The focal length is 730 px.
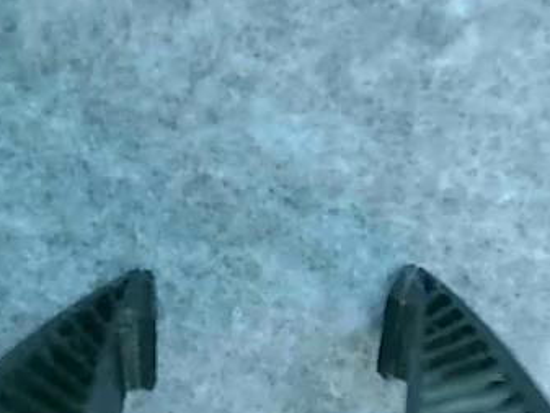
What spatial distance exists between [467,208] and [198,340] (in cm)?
4.8

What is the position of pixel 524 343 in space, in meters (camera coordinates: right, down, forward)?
(0.040, 0.022, 0.125)

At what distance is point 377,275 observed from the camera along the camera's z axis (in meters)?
0.120

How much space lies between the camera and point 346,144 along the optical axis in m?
0.115

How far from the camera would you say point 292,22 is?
0.110 metres

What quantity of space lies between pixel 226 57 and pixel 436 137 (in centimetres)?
3.5

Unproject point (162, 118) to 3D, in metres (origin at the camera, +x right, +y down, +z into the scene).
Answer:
(-0.017, -0.014, 0.112)

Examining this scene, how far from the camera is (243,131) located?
113 millimetres

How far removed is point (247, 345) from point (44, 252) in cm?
3.6

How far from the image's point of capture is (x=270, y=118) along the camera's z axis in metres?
0.113

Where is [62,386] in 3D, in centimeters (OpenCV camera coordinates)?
(-2.6, 2.2, 9.1)

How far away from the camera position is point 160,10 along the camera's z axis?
0.108 meters

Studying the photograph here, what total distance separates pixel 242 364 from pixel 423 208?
38mm

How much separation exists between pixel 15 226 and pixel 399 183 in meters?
0.061

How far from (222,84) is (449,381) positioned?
0.052 metres

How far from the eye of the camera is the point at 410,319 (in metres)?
0.107

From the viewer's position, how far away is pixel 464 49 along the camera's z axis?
0.114 metres

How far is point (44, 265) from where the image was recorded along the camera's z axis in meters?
0.115
